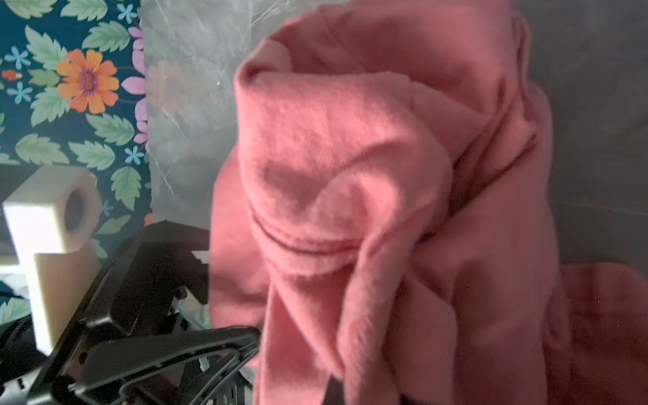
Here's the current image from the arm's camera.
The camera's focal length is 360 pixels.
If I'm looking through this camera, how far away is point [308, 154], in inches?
3.4 in
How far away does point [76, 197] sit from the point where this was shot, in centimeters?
19.2 cm
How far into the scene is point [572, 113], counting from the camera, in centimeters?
15.0 cm
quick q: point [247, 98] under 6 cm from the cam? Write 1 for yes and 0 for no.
0
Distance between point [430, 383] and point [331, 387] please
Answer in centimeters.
2.1 cm
